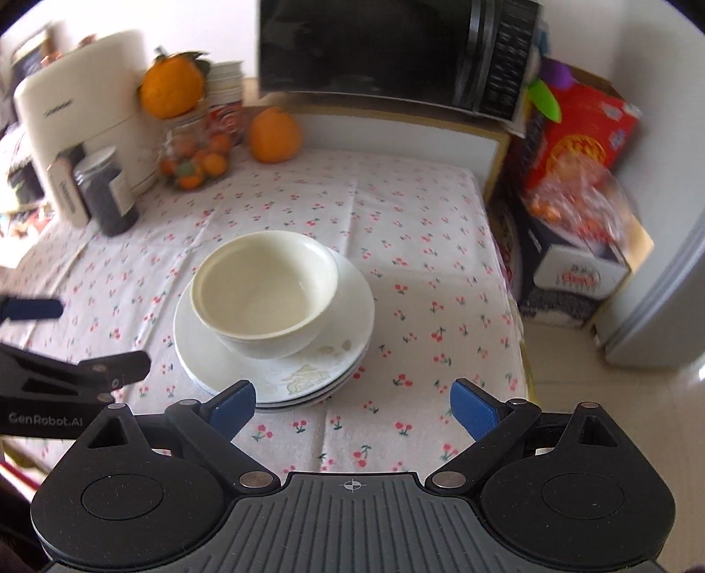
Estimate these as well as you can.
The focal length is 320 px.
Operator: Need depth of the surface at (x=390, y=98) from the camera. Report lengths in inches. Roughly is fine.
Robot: 19
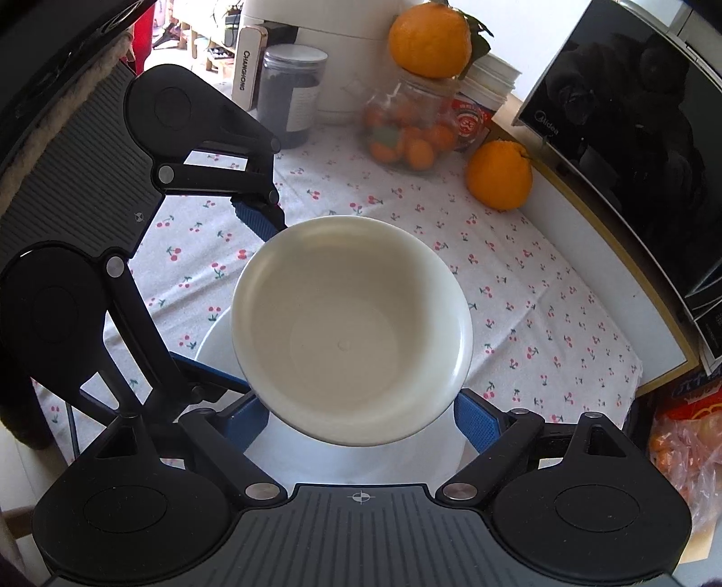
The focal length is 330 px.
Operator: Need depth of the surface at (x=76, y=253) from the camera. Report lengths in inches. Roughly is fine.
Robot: 3
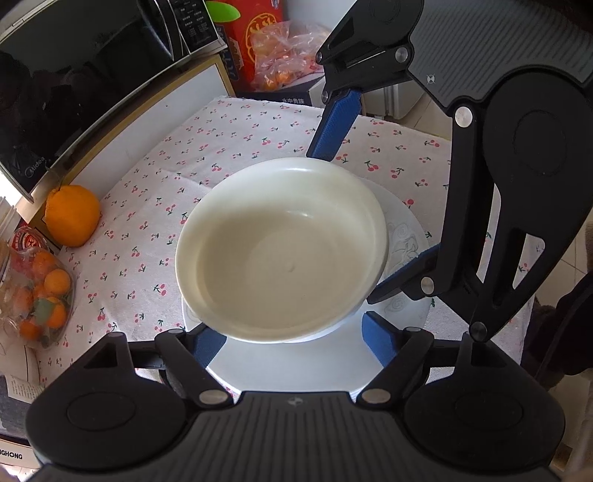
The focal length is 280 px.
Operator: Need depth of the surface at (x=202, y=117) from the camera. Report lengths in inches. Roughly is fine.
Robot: 18
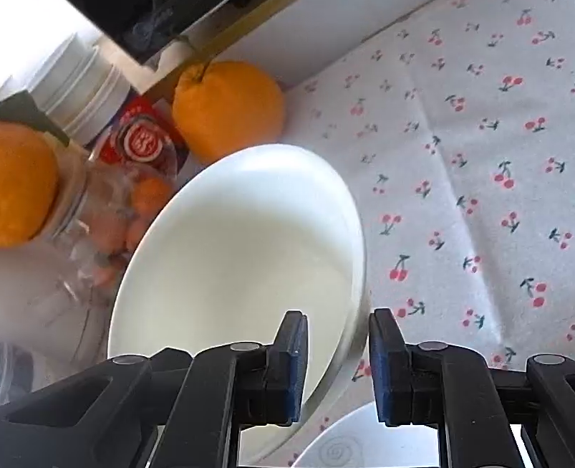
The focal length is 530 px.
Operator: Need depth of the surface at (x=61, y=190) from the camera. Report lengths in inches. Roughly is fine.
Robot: 16
